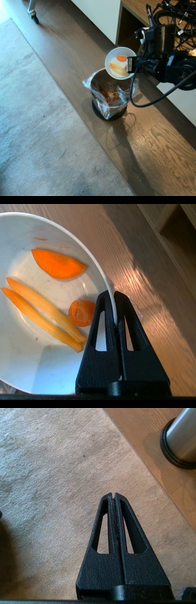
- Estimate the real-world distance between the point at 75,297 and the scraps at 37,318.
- Roughly 0.037 metres.
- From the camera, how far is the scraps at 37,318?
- Roughly 0.150 metres.
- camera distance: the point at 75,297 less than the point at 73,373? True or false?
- False.
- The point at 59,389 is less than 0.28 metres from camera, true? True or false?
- True.
